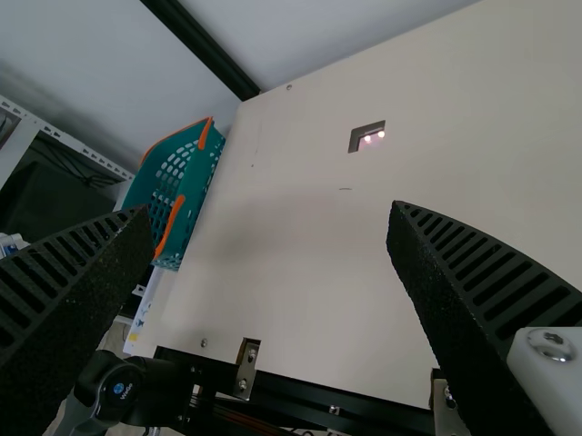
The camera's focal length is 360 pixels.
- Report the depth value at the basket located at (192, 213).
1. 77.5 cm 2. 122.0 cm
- 1
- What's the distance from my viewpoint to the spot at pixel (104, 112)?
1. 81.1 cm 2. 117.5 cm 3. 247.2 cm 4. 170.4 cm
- 2
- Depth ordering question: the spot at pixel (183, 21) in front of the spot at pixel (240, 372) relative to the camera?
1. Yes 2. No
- 2
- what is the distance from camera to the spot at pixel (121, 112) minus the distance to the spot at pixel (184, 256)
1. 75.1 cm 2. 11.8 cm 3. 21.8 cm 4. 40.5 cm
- 4
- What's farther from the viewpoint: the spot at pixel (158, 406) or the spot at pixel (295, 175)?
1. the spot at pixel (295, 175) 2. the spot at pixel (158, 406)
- 1
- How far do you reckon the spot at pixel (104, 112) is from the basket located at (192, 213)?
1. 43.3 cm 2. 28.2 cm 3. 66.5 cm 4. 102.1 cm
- 3
